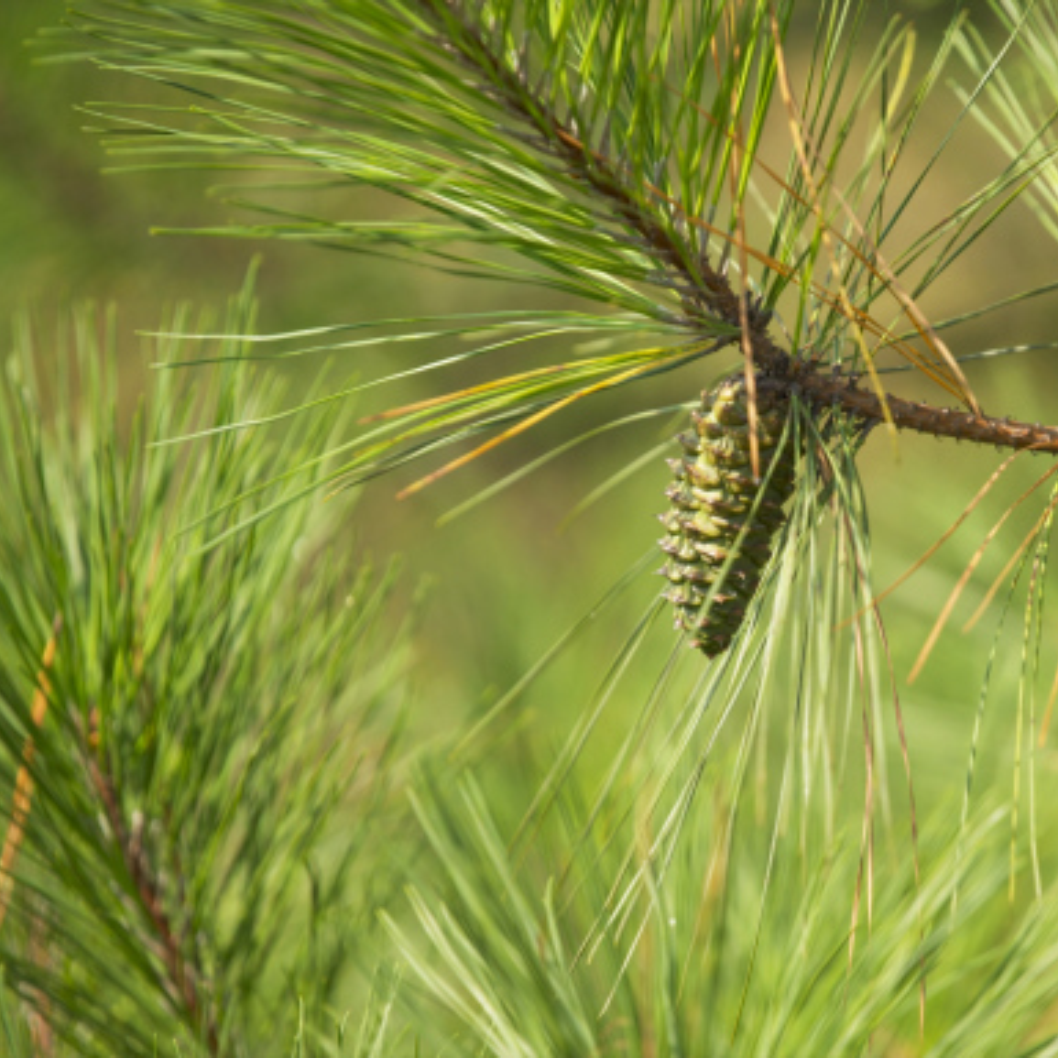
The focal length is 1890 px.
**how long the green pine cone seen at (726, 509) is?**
The physical length of the green pine cone seen at (726, 509) comes to roughly 6.9 cm.

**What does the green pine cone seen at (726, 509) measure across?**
The breadth of the green pine cone seen at (726, 509) is about 3.0 cm.

